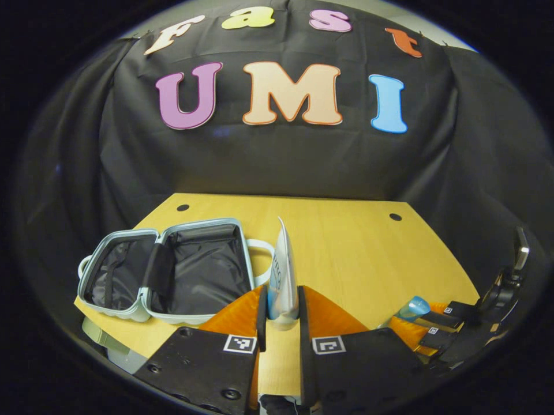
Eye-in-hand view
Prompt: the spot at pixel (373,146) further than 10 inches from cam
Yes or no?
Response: yes

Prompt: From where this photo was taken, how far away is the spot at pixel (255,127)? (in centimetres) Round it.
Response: 59 centimetres or so.

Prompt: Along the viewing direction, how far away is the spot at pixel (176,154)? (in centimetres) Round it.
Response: It's about 67 centimetres away.

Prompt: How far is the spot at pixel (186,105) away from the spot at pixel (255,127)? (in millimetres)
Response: I get 299 millimetres.

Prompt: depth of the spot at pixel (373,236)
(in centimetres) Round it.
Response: Roughly 51 centimetres from the viewpoint.

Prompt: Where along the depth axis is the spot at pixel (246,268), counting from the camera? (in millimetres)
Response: The depth is 348 millimetres.

